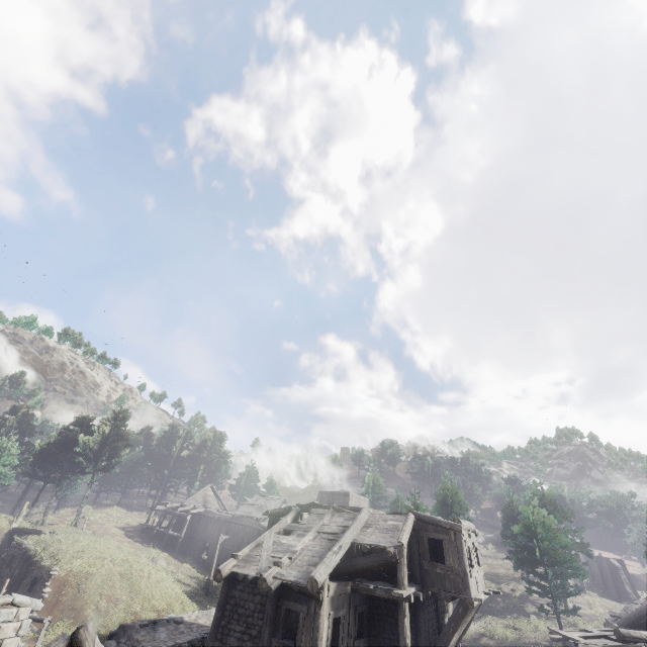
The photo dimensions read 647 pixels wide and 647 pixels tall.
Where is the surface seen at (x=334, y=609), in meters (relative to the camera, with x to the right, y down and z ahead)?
(0.43, 11.63, 13.17)

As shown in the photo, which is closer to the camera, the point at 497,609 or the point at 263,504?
the point at 497,609

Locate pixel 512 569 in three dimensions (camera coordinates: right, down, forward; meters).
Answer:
(27.39, 35.76, 47.00)

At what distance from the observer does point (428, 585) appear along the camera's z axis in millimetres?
15039

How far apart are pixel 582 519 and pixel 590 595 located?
37136 millimetres

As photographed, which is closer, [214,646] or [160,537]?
[214,646]

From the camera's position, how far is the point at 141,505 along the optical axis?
6344cm

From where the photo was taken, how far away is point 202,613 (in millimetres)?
23344

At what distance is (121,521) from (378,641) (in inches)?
1772

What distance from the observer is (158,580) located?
973 inches

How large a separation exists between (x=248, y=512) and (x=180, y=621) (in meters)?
21.0

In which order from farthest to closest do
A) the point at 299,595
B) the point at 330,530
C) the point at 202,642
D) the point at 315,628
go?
the point at 202,642 → the point at 330,530 → the point at 299,595 → the point at 315,628

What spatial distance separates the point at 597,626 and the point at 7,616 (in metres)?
44.5

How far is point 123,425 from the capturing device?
43656mm

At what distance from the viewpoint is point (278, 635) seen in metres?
12.7

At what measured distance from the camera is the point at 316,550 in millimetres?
14898

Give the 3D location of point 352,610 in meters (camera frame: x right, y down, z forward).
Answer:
(1.26, 12.54, 14.16)

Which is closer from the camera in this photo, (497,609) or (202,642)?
(202,642)

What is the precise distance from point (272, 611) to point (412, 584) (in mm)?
6354

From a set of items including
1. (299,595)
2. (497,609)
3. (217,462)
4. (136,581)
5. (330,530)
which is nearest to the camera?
(299,595)

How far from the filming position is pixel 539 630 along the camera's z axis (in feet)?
87.1

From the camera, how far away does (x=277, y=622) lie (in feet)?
42.6

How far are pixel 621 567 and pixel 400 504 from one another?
28.5 meters
